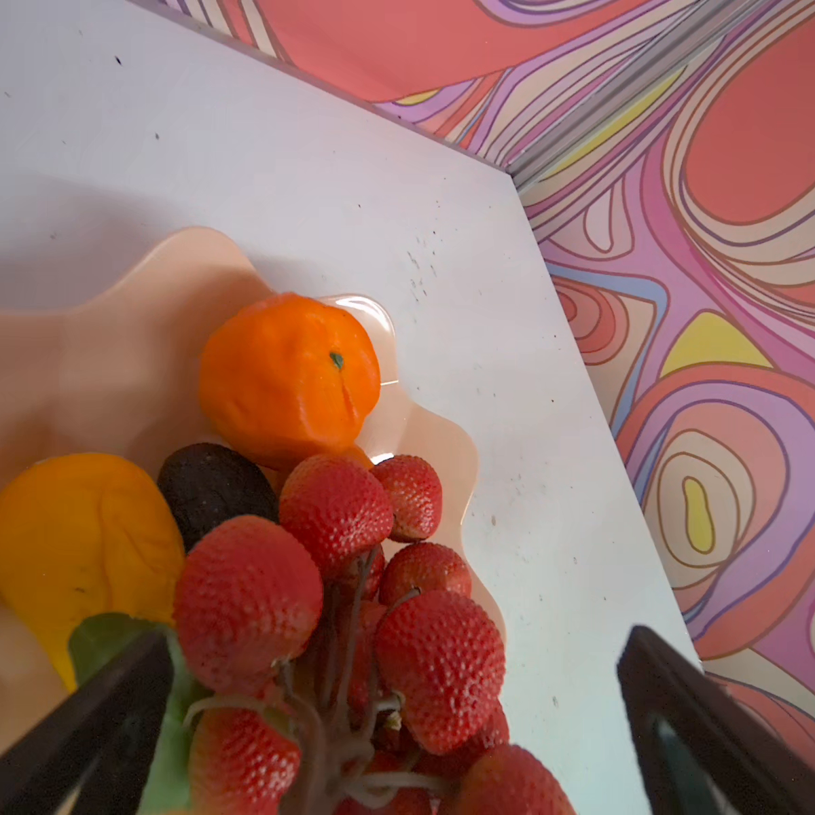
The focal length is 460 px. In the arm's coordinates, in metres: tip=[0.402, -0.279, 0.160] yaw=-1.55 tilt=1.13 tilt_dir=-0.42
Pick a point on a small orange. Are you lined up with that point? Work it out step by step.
Small orange: pixel (286, 366)
Spot straight below the gripper: (148, 666)
Gap right in the image ≈ -0.001 m
Gap up in the image ≈ 0.092 m
Image right, in the arm's axes = (cos(yaw), sin(yaw)) = (cos(-1.55), sin(-1.55)) = (0.021, -1.000)
Image up, in the arm's axes = (-sin(yaw), cos(yaw)) = (1.000, 0.021)
Move = gap right × image right + gap up × image up = -0.001 × (0.021, -1.000) + 0.092 × (1.000, 0.021) = (0.092, 0.003) m
New position = tip + move = (0.402, -0.279) + (0.092, 0.003) = (0.494, -0.276) m
Distance to move = √(0.092² + 0.003²) = 0.092 m
Lined up (within 0.02 m)? 0.092 ≥ 0.02, so no
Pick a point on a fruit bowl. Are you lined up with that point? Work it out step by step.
Fruit bowl: pixel (11, 388)
Spot straight below the gripper: (148, 666)
Gap right in the image ≈ -0.075 m
Gap up in the image ≈ 0.073 m
Image right, in the arm's axes = (cos(yaw), sin(yaw)) = (cos(-1.55), sin(-1.55)) = (0.021, -1.000)
Image up, in the arm's axes = (-sin(yaw), cos(yaw)) = (1.000, 0.021)
Move = gap right × image right + gap up × image up = -0.075 × (0.021, -1.000) + 0.073 × (1.000, 0.021) = (0.071, 0.077) m
New position = tip + move = (0.402, -0.279) + (0.071, 0.077) = (0.473, -0.202) m
Distance to move = √(0.071² + 0.077²) = 0.105 m
Lined up (within 0.02 m)? 0.105 ≥ 0.02, so no
